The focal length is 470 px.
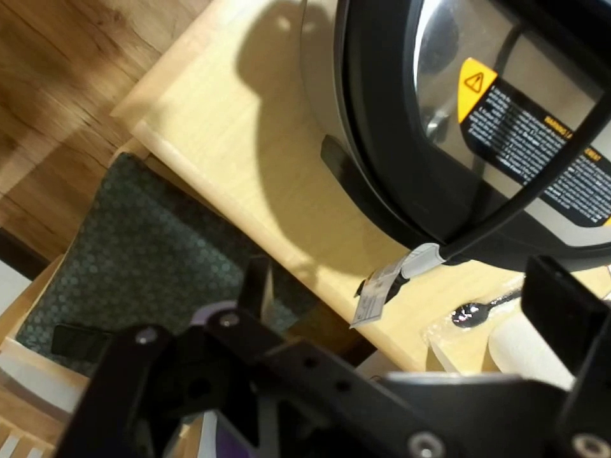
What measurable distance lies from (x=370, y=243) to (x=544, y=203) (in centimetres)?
30.2

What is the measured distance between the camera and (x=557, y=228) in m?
0.262

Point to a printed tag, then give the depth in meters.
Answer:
(375,294), 0.317 meters

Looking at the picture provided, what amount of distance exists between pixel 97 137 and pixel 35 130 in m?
0.150

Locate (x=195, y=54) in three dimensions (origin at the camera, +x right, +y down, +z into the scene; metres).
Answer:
(-0.107, -0.169, 0.453)

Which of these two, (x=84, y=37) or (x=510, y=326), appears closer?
(x=510, y=326)

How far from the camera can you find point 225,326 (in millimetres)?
114

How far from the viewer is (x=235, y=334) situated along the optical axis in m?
0.111

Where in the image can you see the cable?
[569, 154]

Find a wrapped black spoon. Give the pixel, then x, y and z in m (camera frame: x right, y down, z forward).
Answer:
[470, 313], at (0.207, 0.106, 0.582)

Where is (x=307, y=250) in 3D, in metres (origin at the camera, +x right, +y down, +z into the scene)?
(0.002, 0.025, 0.540)

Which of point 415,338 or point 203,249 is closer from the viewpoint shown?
point 415,338

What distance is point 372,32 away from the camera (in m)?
0.225

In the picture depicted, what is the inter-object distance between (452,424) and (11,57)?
135.1 centimetres

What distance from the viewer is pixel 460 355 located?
60.3cm

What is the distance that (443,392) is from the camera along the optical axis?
0.092 metres

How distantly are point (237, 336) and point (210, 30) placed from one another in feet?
1.335

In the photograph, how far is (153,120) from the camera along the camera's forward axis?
0.471 m

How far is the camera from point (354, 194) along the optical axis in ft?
1.000

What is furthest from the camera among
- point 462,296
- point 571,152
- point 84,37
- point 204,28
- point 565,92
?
point 84,37
